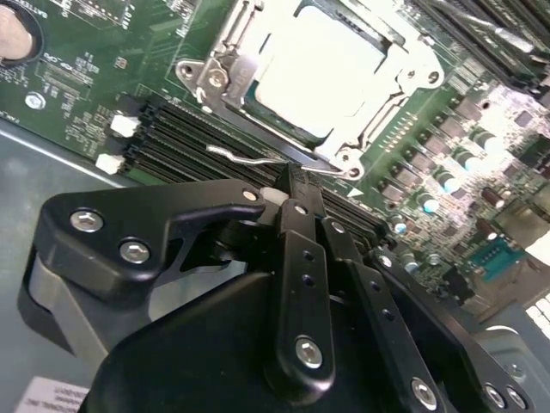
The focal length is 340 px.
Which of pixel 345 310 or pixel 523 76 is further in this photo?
pixel 523 76

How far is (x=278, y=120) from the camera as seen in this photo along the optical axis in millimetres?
156

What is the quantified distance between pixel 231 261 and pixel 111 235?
0.05m

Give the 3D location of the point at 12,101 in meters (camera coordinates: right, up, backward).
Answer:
(-0.116, 0.046, -0.150)

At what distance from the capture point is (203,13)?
0.443 feet

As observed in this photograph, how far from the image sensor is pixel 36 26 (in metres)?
0.13

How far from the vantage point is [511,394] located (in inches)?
3.15

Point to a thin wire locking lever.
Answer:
(222,151)

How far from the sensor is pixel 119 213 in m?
0.08

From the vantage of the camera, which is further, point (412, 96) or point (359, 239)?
point (359, 239)

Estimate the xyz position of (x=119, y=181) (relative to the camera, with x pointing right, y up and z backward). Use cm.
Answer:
(-7.7, 1.2, -16.9)

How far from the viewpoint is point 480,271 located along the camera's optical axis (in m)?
0.21

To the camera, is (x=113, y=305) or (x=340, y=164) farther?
(x=340, y=164)

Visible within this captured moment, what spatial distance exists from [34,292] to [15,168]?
3.98 inches

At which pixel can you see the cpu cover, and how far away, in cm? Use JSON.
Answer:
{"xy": [396, 76], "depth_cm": 14.7}

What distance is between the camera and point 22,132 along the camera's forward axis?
15.6cm

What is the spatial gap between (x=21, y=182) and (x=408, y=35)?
0.18m

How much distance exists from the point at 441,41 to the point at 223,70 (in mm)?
93

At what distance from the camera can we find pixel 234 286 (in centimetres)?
8.0
